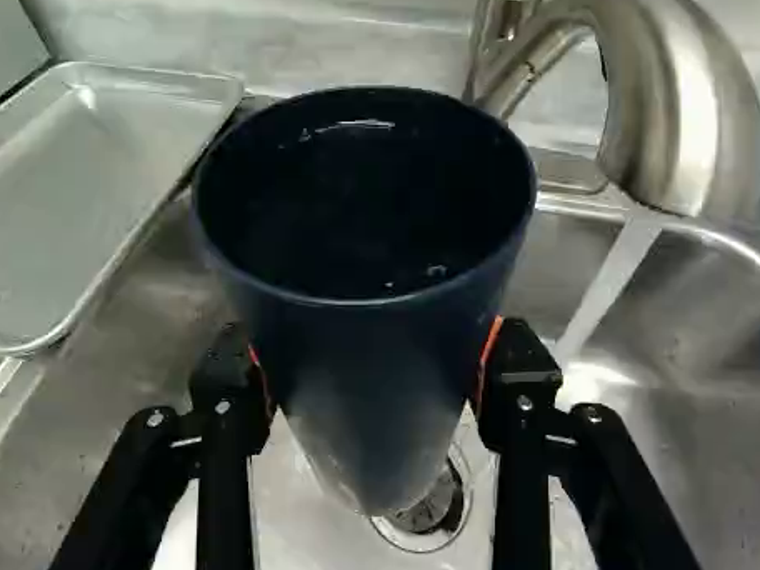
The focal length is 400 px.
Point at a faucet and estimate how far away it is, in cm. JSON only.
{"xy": [682, 144], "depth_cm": 12.6}
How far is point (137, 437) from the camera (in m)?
0.113
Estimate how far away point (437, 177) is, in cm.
12.2
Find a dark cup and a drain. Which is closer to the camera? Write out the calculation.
Dark cup: at (364, 214), depth ≈ 13.5 cm
Drain: at (424, 527), depth ≈ 38.6 cm
Depths: 13.5 < 38.6
Closer: dark cup
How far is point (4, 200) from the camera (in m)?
0.354
